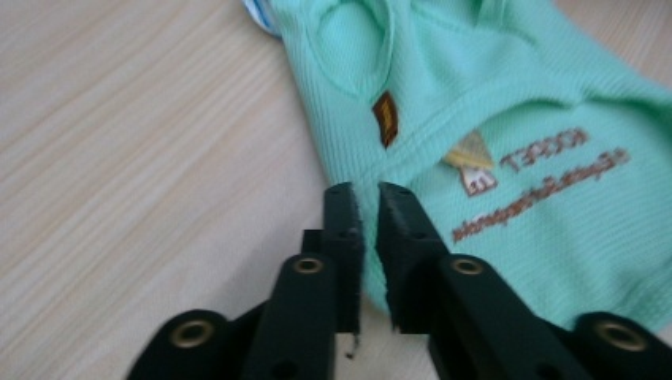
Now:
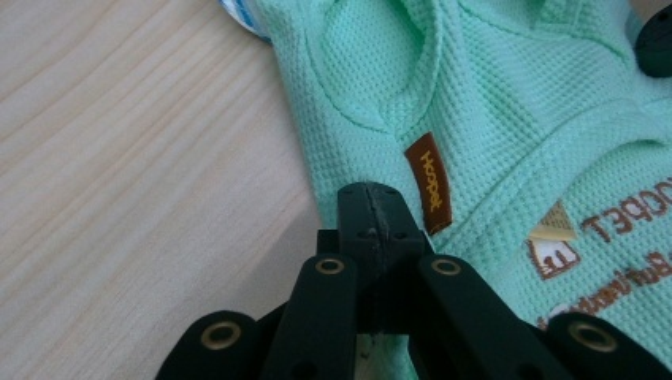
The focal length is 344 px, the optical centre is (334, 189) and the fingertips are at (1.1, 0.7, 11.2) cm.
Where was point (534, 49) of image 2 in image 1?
[469, 40]
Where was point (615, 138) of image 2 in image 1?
[521, 93]
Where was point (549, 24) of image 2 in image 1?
[485, 20]
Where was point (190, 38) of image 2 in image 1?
[227, 37]
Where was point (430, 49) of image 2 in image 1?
[387, 39]
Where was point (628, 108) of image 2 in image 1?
[534, 75]
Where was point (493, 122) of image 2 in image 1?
[432, 83]
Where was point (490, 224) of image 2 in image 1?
[425, 140]
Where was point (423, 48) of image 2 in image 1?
[384, 39]
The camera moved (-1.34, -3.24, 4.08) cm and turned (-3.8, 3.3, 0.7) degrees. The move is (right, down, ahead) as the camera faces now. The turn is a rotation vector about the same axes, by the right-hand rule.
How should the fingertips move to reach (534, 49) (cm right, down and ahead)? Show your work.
Match in image 1: (469, 40)
Lens distortion: small
With the camera's turn undone = (469, 40) rotated by (3.8, -3.3, -0.7) degrees = (448, 14)
Shift in x = 448 - 534 = -86 px
Pixels from centre = 448 - 334 = 114 px
Depth = (focal length · move right - pixels from centre · move ahead) / shift = (344 · (-1.34) - 114 · 4.08) / (-86) = (-460.96 - 465.12) / (-86) = -926.08 / (-86) = 10.8 cm
Right of the camera = (x - centre x) · depth / focal length = (534 - 334) · 10.8 / 344 = 6.3 cm
Down from the camera = (y - centre y) · depth / focal length = (49 - 189) · 10.8 / 344 = -4.4 cm
From the fingertips = (right, down, depth) - fingertips = (6.3, -4.4, 10.8) - (1.1, 0.7, 11.2) = (5.2, -5.1, -0.4) cm
Between the fingers? no
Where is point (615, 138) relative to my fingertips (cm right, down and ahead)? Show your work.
Match in image 1: (521, 93)
Lens distortion: small
With the camera's turn undone = (521, 93) rotated by (3.8, -3.3, -0.7) degrees = (498, 69)
Shift in x = 498 - 615 = -117 px
Pixels from centre = 498 - 334 = 164 px
Depth = (focal length · move right - pixels from centre · move ahead) / shift = (344 · (-1.34) - 164 · 4.08) / (-117) = (-460.96 - 669.12) / (-117) = -1130.08 / (-117) = 9.7 cm
Right of the camera = (x - centre x) · depth / focal length = (615 - 334) · 9.7 / 344 = 7.9 cm
Down from the camera = (y - centre y) · depth / focal length = (138 - 189) · 9.7 / 344 = -1.4 cm
From the fingertips = (right, down, depth) - fingertips = (7.9, -1.4, 9.7) - (1.1, 0.7, 11.2) = (6.8, -2.1, -1.5) cm
Between the fingers? no
